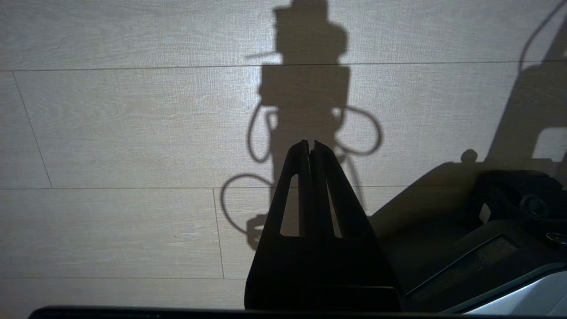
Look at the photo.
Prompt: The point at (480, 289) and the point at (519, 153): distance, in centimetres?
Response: 29.6cm or so.

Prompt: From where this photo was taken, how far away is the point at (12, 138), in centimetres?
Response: Roughly 46.9cm from the viewpoint.

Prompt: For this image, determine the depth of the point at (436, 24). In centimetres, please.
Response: Somewhere near 39.4cm.

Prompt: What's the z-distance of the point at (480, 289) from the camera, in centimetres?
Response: Its depth is about 27.0cm.

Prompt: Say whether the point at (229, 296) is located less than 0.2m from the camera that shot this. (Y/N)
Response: N.

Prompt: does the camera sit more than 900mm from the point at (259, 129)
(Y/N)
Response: N.

